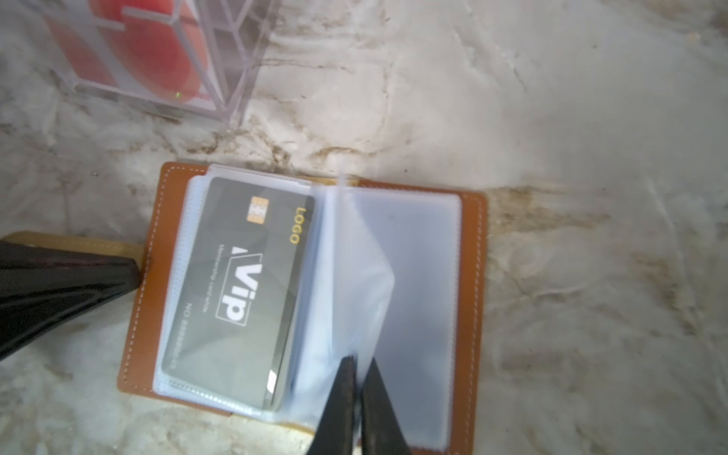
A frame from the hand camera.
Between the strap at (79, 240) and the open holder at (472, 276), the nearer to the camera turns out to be the open holder.
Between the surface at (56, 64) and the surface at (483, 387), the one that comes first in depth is the surface at (483, 387).
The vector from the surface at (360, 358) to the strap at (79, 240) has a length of 0.16 m.
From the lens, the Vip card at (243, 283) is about 0.11 m away.
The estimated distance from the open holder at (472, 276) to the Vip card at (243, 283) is 0.10 m.
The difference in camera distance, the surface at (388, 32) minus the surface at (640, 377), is 0.03 m.
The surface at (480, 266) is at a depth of 0.11 m.
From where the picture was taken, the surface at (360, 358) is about 0.10 m away.
